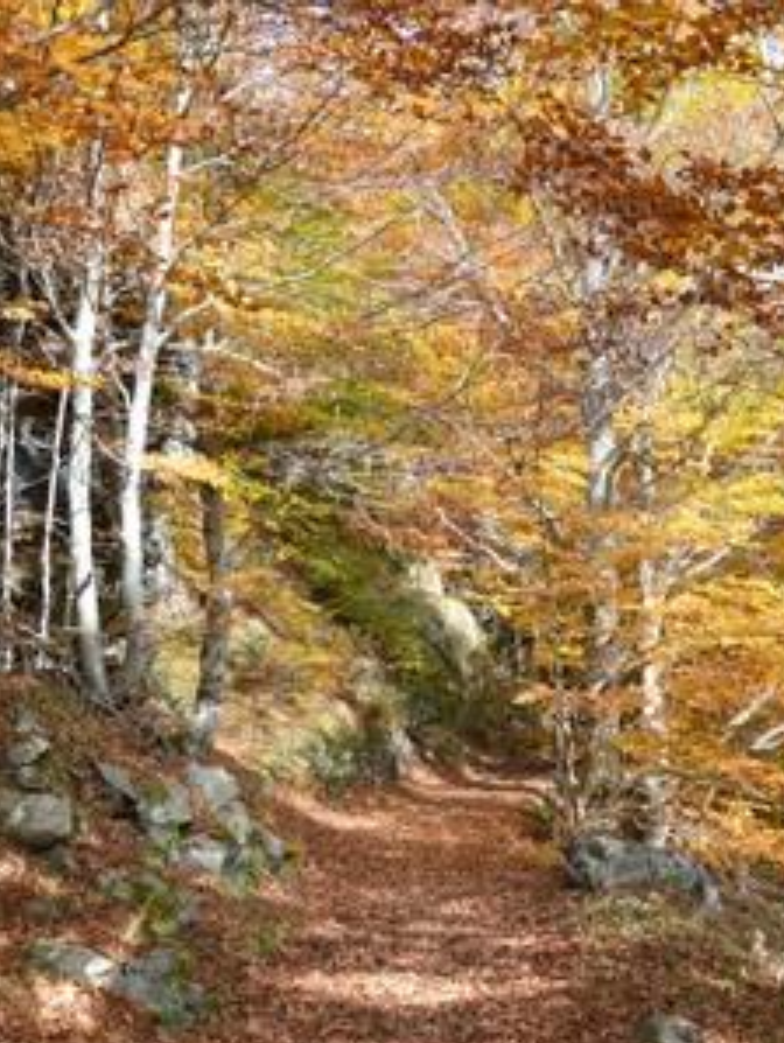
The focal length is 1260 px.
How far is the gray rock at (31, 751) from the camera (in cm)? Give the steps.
Opposite edges: (7, 762), (48, 739)
Physical span ≈ 34.1 cm
Span in pixels = √((48 - 7)² + (762 - 739)²) = 47 px
Distance = focal length × physical span / span in pixels = 1260 × 34.1 / 47 = 914.2 cm
